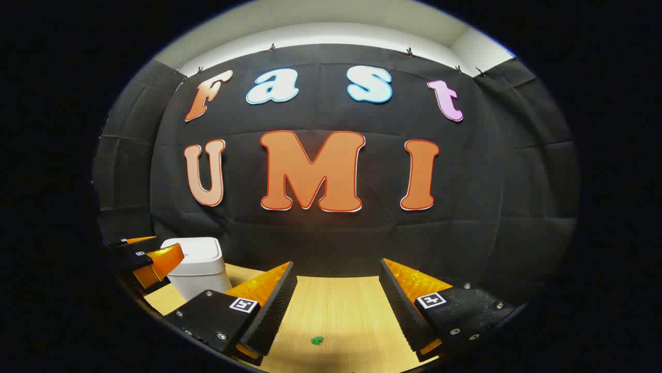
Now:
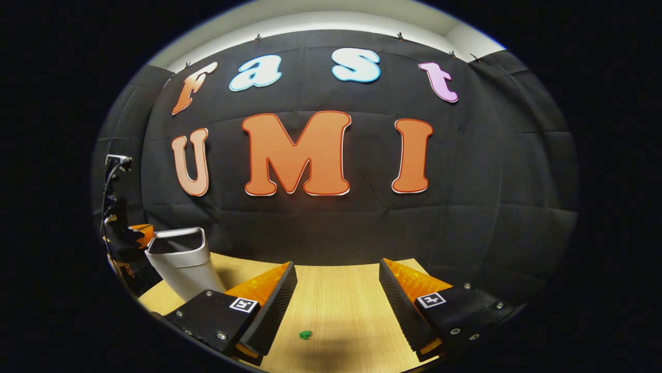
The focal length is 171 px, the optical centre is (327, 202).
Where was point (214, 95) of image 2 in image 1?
[231, 106]
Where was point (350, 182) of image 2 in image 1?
[362, 200]
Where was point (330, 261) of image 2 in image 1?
[339, 274]
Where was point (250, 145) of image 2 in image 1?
[268, 161]
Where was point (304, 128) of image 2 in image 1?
[321, 147]
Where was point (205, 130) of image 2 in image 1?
[221, 142]
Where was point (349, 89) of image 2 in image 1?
[363, 109]
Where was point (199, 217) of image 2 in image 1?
[210, 226]
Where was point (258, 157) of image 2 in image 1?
[275, 173]
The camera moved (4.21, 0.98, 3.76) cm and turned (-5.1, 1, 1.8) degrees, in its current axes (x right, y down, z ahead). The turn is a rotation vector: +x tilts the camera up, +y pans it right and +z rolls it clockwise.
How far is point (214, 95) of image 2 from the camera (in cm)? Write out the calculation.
Same point in image 1: (231, 106)
Lens distortion: too large to triangulate
Estimated depth ≈ 53.5 cm
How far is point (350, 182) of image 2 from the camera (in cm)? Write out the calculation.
Same point in image 1: (362, 200)
Lens distortion: small
Without the rotation = (362, 200) rotated by (5.1, -1, -1.8) degrees = (359, 184)
Shift in x = 359 - 350 = 9 px, too small to triangulate
Estimated depth ≈ 66.7 cm
